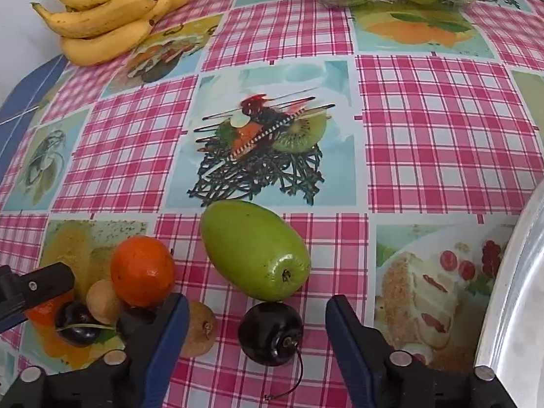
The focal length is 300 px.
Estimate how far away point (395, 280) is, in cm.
12.7
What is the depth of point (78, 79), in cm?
32.7
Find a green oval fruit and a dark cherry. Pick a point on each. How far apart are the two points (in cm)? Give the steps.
Green oval fruit: at (252, 247), depth ≈ 11.9 cm
Dark cherry: at (272, 329), depth ≈ 11.5 cm
Offset in the image plane ≈ 3.4 cm
Depth offset = 11.9 − 11.5 = 0.4 cm
Total distance = √(offset in the image plane² + depth offset²) = √(3.4² + 0.4²) = 3.4 cm
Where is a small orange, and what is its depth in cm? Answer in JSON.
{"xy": [141, 264], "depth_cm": 13.7}
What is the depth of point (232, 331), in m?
0.141
